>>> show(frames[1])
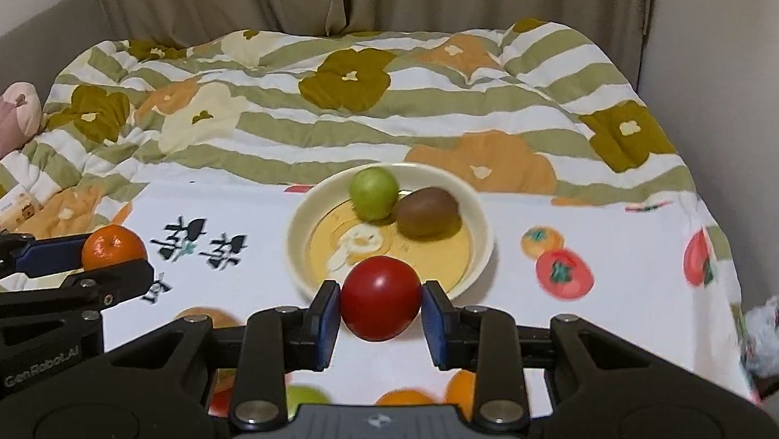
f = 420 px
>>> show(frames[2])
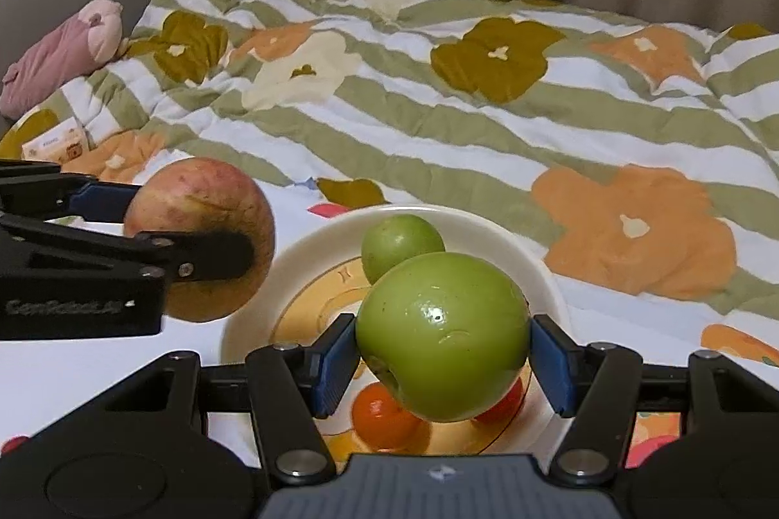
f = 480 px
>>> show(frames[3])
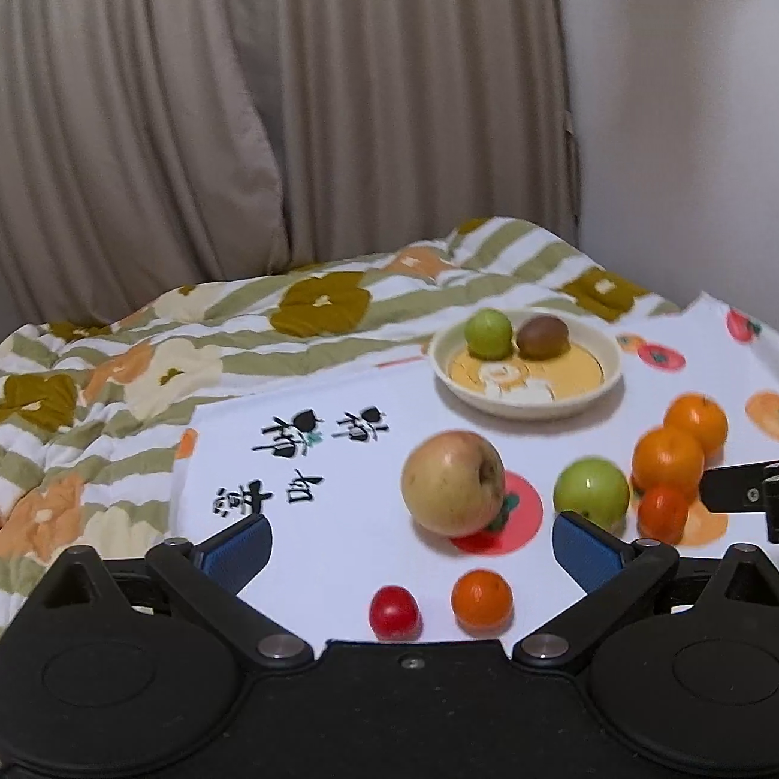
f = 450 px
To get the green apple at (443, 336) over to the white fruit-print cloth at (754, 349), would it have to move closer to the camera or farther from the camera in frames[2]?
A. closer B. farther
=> B. farther
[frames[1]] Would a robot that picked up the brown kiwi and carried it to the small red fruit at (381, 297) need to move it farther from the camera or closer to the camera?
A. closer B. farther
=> A. closer
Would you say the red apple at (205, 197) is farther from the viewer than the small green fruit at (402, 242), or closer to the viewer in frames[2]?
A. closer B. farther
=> A. closer
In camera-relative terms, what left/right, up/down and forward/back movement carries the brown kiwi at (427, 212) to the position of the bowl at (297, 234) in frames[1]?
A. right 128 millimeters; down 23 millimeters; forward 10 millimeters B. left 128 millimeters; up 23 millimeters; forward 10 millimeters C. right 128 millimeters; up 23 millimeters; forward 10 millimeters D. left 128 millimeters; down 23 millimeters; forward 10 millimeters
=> D. left 128 millimeters; down 23 millimeters; forward 10 millimeters
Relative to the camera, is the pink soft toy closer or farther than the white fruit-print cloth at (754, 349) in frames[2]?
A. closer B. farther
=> B. farther
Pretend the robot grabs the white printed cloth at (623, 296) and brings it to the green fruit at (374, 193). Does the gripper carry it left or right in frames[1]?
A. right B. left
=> B. left
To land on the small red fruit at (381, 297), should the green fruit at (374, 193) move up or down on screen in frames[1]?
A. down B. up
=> A. down
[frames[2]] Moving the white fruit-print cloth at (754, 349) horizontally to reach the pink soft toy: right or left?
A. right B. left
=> B. left
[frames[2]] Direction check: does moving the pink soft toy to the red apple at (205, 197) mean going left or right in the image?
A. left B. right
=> B. right
